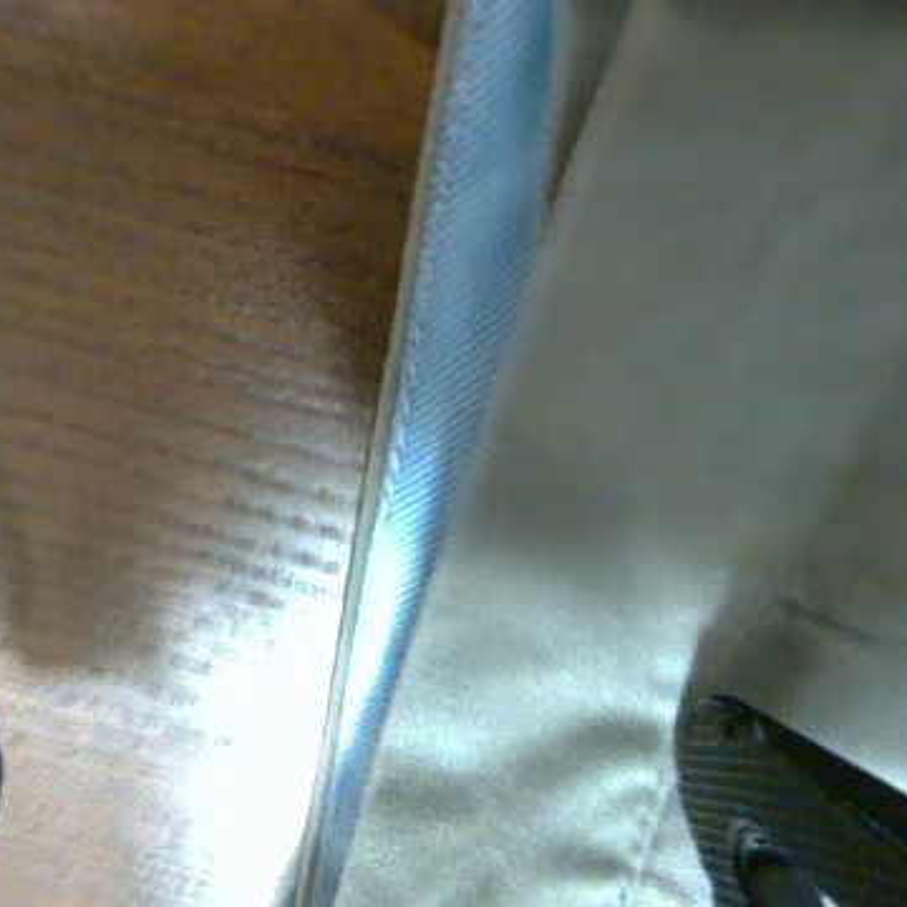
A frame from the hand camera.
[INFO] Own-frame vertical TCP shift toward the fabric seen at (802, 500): up
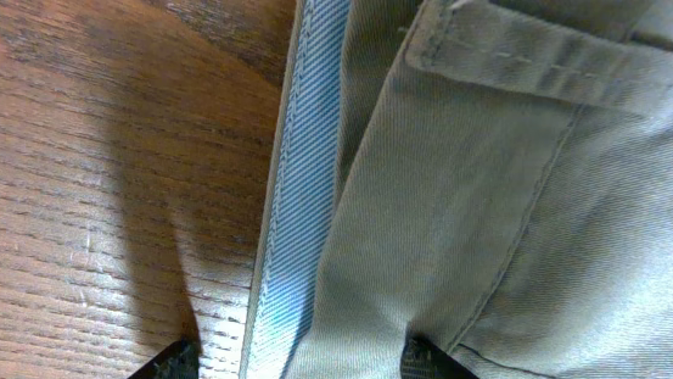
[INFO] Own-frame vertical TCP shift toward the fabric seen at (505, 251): up
